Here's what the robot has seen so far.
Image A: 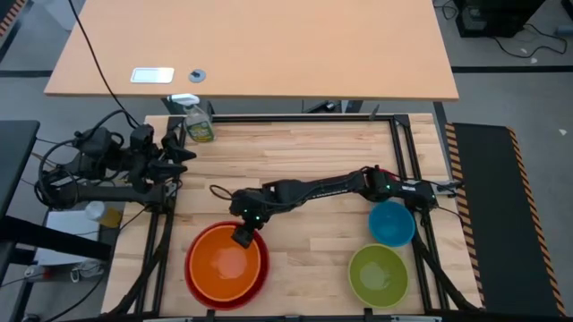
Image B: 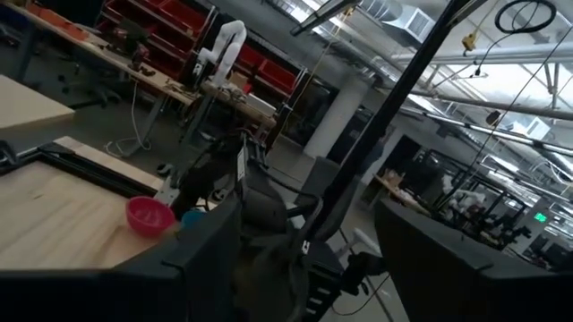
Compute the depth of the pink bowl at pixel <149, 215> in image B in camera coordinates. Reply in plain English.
I'd estimate 0.717 m.
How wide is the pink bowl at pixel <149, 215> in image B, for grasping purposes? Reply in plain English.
Around 0.108 m across.
